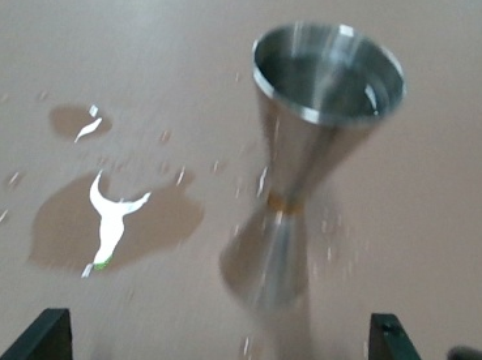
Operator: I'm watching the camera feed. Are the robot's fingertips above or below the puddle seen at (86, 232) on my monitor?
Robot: below
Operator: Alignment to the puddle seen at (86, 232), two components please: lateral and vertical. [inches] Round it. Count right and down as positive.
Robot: -3, -1
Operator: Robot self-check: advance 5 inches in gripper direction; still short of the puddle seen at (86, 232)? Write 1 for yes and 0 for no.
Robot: 0
